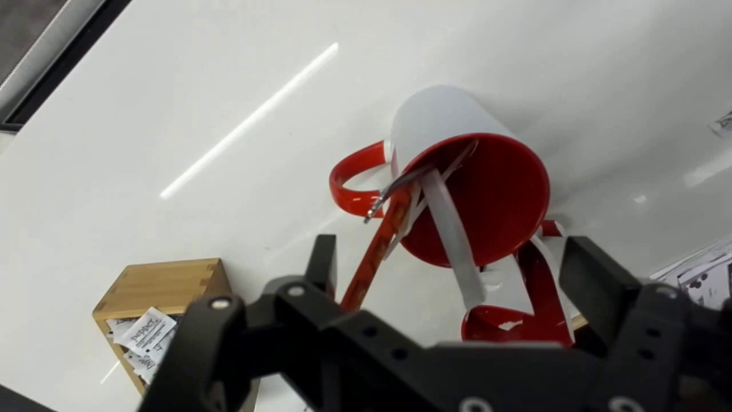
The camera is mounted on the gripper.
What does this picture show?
It shows a black gripper over a white surface with a red and white mug holding several thin items, and a wooden box of packets nearby.
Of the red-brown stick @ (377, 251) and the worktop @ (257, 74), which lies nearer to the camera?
Pretty sure it's the red-brown stick.
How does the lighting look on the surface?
The light is bright and leaves streaky reflections on the glossy white surface.
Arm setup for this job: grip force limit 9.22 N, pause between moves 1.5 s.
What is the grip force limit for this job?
The grip force limit is 9.22 N.
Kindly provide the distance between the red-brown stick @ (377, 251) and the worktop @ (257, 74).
The distance is about 18.6 cm.
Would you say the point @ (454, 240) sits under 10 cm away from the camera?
No
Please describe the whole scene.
A white mug with a red inside and red handle is on a glossy white surface, with a metal utensil, a red-brown stick and pale plastic-looking pieces poking out of it. Another red and white item is partly visible beside it, and a wooden box holding small printed packets is off to the left. Black gripper parts cover much of the bottom of the view.
